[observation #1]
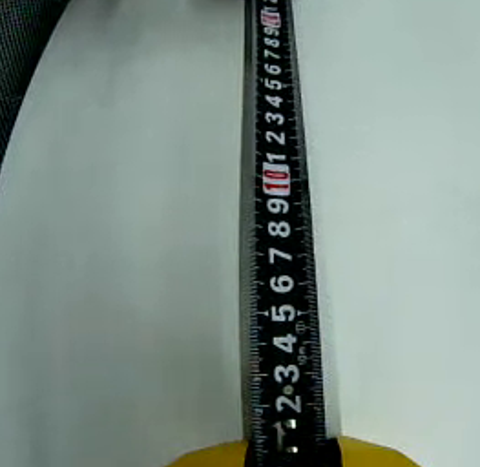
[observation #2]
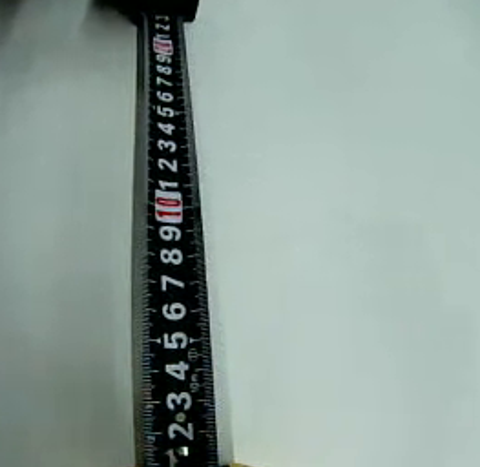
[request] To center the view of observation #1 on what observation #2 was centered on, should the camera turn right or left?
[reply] right
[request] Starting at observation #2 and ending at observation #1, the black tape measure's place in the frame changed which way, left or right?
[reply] right
